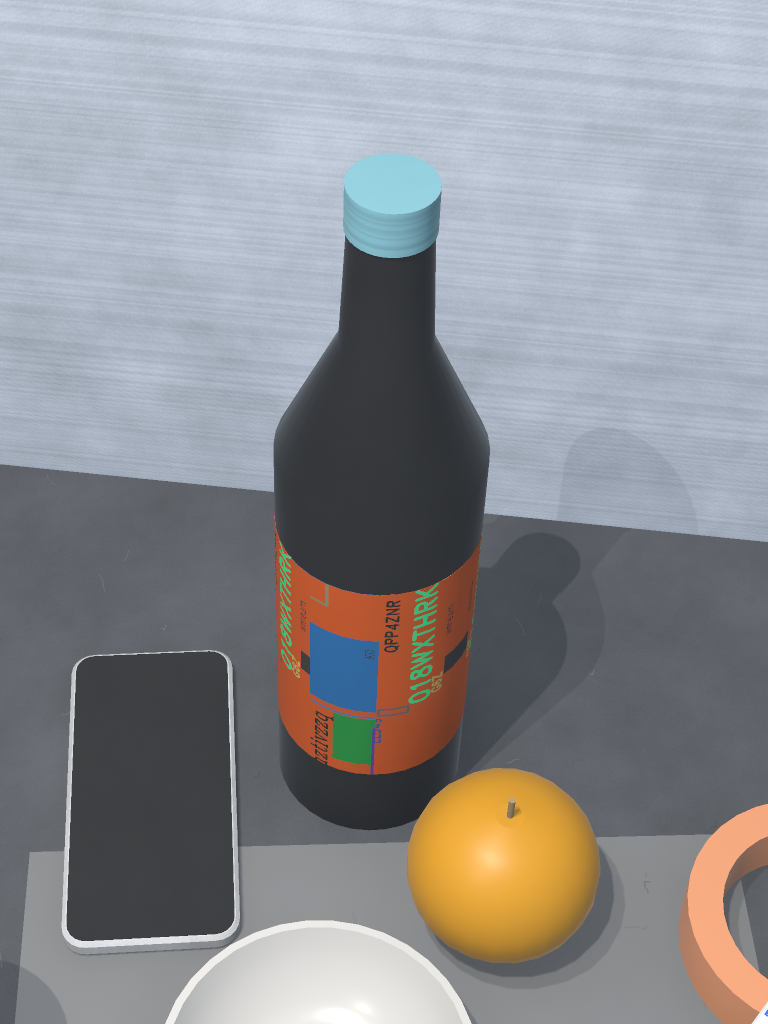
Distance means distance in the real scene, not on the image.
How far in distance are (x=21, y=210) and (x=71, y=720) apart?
0.245m

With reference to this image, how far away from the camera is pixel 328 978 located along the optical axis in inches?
28.33

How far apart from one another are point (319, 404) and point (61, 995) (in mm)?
258

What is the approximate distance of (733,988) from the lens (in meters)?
0.709

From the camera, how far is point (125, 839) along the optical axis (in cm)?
76.3

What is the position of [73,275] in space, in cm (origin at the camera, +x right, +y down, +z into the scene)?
(-14.8, -11.3, 91.1)

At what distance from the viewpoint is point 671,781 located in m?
0.800

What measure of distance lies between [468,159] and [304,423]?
237mm

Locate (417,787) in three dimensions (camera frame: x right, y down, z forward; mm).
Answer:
(13, 111, 766)

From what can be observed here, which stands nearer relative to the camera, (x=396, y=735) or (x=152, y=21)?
(x=396, y=735)

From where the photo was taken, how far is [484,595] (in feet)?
2.840

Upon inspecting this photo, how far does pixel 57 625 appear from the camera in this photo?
846mm

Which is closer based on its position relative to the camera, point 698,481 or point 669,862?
point 669,862

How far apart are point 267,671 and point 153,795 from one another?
84mm

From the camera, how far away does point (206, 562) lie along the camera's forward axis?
874 mm

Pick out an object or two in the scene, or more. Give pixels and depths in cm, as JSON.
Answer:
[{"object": "bottle", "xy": [378, 525], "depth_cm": 64.2}]

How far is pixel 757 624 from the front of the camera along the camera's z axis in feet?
2.818

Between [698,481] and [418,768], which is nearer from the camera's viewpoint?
[418,768]
